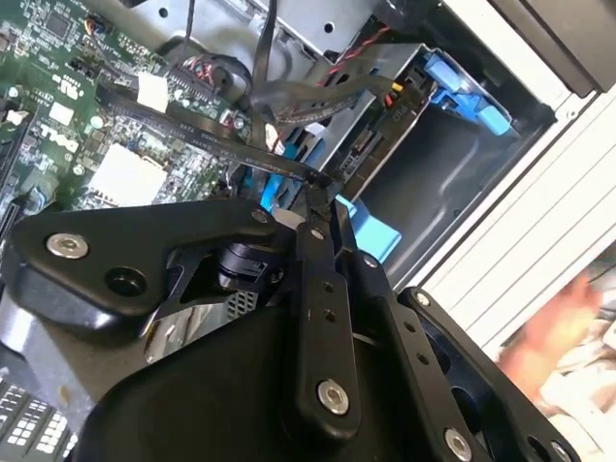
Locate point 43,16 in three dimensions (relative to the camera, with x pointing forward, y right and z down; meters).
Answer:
(0.247, -0.173, -0.140)

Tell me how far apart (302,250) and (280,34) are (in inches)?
8.92

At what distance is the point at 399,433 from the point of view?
7.1cm

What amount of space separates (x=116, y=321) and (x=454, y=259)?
15.17 inches

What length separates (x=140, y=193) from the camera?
29.7cm

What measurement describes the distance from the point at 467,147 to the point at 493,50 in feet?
0.25

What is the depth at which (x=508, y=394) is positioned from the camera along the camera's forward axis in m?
0.09

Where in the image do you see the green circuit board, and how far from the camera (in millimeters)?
[77,85], 266 millimeters

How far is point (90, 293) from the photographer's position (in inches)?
2.47

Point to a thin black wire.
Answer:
[193, 129]

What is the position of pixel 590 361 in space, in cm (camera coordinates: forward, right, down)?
(62.0, 46.1, 21.4)

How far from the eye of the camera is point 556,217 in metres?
0.39

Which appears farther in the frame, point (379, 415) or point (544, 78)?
point (544, 78)

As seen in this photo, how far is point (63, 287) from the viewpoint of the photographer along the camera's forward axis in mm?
62

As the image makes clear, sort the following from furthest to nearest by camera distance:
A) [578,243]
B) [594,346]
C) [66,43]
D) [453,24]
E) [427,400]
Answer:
[594,346] > [578,243] > [66,43] > [453,24] > [427,400]

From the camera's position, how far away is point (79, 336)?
6.4cm

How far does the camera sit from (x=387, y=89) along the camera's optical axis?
0.528 ft

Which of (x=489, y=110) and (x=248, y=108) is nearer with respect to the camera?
(x=489, y=110)

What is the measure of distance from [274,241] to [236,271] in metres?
0.01
